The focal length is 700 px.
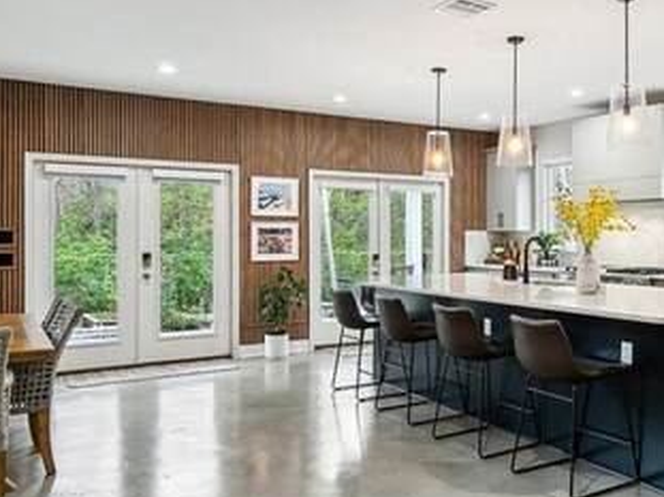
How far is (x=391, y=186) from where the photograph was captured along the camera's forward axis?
333 inches

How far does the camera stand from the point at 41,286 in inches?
267

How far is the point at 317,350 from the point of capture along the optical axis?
793 cm

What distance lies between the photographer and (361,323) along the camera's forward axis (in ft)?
17.8

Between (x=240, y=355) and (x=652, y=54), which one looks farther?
(x=240, y=355)

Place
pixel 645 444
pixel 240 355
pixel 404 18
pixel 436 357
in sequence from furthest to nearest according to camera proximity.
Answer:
1. pixel 240 355
2. pixel 436 357
3. pixel 404 18
4. pixel 645 444

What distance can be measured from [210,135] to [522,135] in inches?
151

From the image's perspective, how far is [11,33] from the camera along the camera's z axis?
5.15 meters

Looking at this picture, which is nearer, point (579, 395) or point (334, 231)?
point (579, 395)

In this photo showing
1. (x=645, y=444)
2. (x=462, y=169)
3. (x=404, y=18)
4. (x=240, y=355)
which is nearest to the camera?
(x=645, y=444)

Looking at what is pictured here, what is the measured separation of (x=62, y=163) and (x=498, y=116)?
4.46 meters

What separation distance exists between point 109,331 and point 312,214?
2372 millimetres

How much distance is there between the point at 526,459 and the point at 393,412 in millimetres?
1363

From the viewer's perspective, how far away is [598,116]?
7.22m

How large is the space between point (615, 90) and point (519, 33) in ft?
3.36

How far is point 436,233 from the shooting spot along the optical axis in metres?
8.79

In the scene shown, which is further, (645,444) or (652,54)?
(652,54)

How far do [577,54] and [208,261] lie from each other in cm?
428

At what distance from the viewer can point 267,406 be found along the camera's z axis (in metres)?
5.51

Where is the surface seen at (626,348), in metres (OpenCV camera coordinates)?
(1.58, 0.54, 3.59)

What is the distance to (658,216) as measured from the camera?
6.78 metres

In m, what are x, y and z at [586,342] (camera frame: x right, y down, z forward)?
(1.48, 0.55, 3.94)

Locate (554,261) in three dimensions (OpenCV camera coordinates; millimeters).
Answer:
(2551, 147, 7799)
